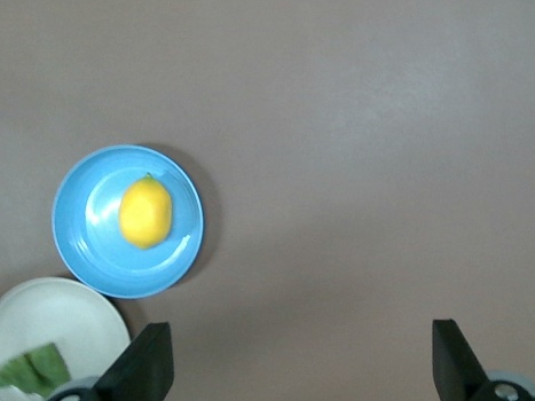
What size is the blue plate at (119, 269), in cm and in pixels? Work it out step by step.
True size: about 19.6 cm
Edges: (127, 146), (127, 297)
Size in pixels = 297 - 146 = 151 px
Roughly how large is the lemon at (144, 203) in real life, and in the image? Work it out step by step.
True size: about 8.9 cm
Edges: (144, 177), (144, 249)
Size in pixels = 249 - 177 = 72 px
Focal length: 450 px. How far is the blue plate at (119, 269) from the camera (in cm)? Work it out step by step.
Distance = focal length * true size / size in pixels = 450 * 19.6 / 151 = 58.4 cm
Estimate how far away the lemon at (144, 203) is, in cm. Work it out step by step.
Distance = focal length * true size / size in pixels = 450 * 8.9 / 72 = 55.6 cm
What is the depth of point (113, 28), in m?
0.590
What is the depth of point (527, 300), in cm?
57.6
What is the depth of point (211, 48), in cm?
58.6
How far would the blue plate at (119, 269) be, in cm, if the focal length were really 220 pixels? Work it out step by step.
Distance = focal length * true size / size in pixels = 220 * 19.6 / 151 = 28.6 cm
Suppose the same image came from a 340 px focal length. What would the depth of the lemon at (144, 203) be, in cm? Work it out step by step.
Distance = focal length * true size / size in pixels = 340 * 8.9 / 72 = 42.0 cm
